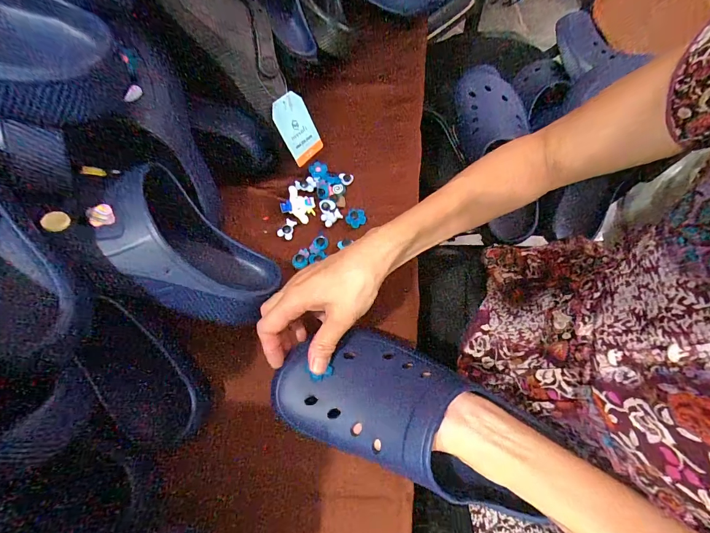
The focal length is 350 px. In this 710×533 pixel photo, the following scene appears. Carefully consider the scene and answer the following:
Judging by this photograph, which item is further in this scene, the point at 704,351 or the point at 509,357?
the point at 509,357

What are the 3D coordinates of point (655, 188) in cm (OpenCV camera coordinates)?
(38.6, -10.0, 45.5)

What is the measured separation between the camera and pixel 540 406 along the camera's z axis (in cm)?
37.2

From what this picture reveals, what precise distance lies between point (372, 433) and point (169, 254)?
236 mm

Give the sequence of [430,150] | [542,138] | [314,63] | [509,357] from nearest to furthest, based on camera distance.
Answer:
1. [542,138]
2. [509,357]
3. [314,63]
4. [430,150]

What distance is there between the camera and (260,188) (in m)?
0.48

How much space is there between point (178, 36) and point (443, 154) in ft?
1.54

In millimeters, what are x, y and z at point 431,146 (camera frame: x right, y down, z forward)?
(143, -224, 662)

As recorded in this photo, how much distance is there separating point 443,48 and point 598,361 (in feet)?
2.80

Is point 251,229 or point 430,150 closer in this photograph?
point 251,229

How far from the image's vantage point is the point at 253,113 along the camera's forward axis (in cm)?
42.8

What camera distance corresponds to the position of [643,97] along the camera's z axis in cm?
27.1

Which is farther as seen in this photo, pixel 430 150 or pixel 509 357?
pixel 430 150

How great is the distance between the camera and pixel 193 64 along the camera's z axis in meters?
0.38

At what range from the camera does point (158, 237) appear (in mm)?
321

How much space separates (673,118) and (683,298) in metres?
0.13

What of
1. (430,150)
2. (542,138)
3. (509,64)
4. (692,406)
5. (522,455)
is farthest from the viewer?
(509,64)

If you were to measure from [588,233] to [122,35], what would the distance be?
2.290 feet

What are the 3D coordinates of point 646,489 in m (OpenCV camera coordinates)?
(0.221, 0.170, 0.269)

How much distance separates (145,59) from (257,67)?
112 millimetres

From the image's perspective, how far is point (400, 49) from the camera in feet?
1.99

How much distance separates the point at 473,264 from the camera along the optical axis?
1.717 ft

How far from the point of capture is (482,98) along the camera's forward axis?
61.5 cm
